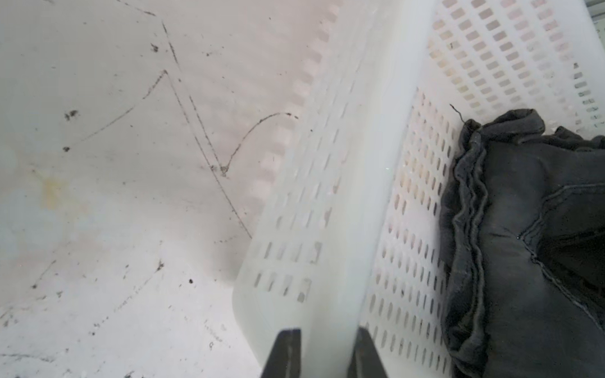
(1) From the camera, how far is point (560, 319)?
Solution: approximately 24.1 cm
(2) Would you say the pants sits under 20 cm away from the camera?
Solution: no
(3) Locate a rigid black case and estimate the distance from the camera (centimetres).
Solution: I can't tell, because I don't see any rigid black case.
